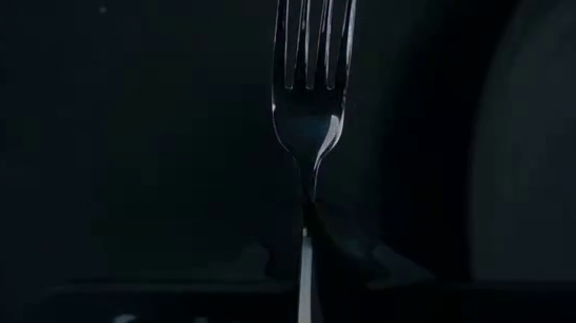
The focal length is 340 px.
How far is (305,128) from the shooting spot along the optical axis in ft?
0.399

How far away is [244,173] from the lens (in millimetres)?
130

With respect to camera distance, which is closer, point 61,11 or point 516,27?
point 61,11

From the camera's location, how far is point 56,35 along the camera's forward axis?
0.114 metres

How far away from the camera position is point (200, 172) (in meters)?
0.127

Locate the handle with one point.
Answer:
(306,224)

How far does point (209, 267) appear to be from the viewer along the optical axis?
5.12 inches

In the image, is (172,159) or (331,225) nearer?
(331,225)

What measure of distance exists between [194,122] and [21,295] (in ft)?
0.285

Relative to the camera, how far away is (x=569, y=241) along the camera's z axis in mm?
162

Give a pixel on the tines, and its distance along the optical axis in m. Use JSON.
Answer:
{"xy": [322, 51], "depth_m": 0.120}

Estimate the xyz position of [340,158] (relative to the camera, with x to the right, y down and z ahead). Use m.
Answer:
(0.021, -0.001, 0.136)

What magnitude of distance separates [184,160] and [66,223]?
47 mm

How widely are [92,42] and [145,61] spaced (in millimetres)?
19

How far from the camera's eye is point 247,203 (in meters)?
0.131

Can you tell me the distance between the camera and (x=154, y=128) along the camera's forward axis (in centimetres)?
12.3

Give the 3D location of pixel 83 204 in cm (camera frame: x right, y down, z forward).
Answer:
(-7.3, 1.6, 12.0)

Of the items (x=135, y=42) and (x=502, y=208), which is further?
(x=502, y=208)

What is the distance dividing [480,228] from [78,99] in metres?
0.170
